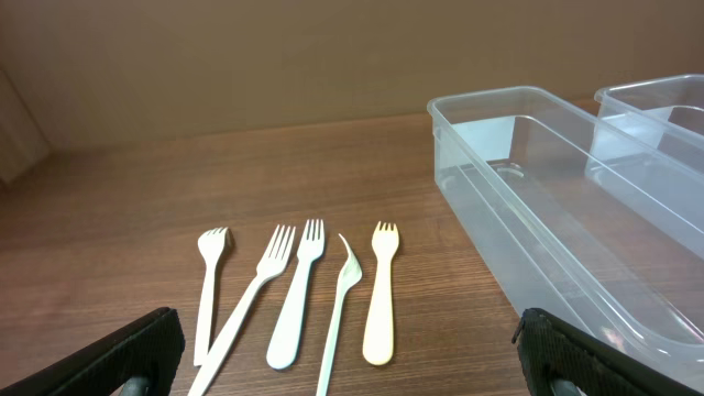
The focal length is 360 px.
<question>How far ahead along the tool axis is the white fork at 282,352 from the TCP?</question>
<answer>About 11.7 cm</answer>
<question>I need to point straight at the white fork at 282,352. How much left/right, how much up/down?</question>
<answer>5.2 cm to the left, 14.7 cm down</answer>
